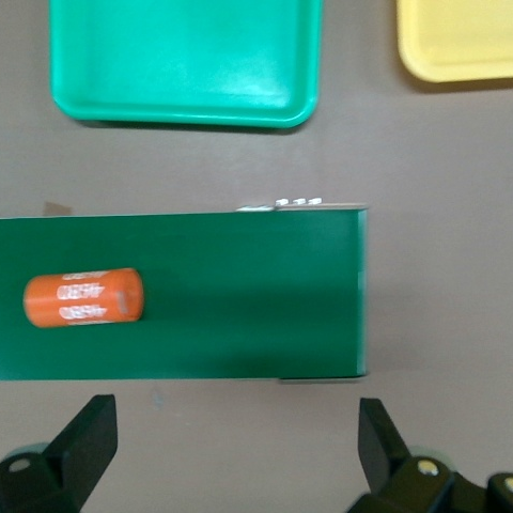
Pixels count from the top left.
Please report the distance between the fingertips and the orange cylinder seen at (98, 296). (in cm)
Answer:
22.0 cm
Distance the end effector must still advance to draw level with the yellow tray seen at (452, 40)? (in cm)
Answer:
26.3 cm
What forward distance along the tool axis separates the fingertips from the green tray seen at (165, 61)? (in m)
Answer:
0.274 m
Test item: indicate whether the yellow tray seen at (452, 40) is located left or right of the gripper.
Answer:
right
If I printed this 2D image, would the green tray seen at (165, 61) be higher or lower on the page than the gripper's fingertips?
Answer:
higher
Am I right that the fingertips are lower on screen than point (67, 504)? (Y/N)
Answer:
N
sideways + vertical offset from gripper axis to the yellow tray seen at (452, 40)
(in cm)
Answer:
right by 19.2 cm / up by 24.3 cm
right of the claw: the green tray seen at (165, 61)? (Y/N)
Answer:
N
